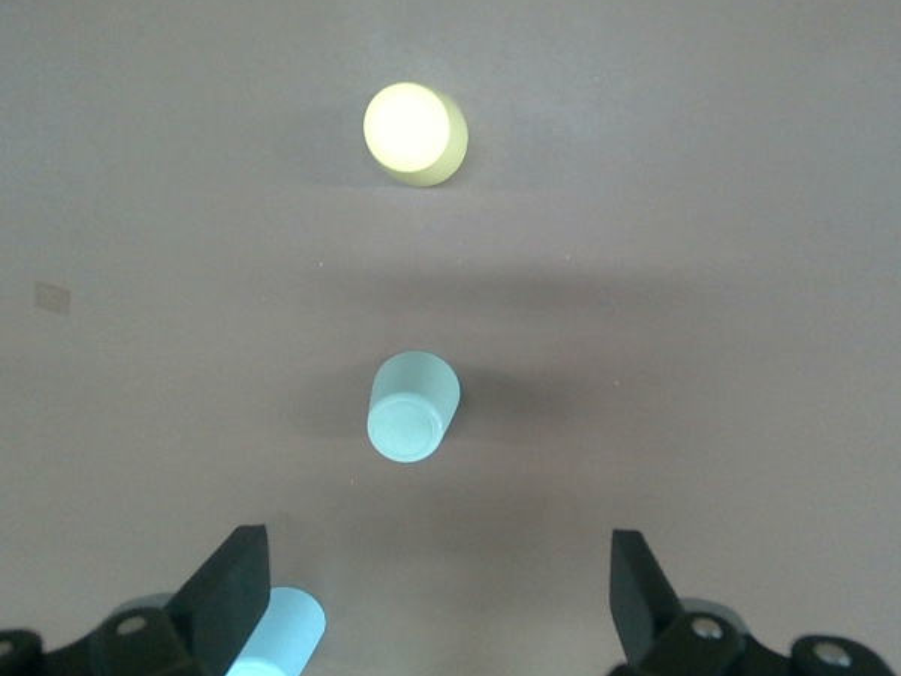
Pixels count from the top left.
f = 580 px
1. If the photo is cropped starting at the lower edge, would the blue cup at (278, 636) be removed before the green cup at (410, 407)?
yes
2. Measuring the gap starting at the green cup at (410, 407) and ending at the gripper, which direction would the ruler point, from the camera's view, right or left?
right
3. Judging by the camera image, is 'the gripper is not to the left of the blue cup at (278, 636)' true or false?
true
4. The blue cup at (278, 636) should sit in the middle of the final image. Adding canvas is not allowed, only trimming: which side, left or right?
right
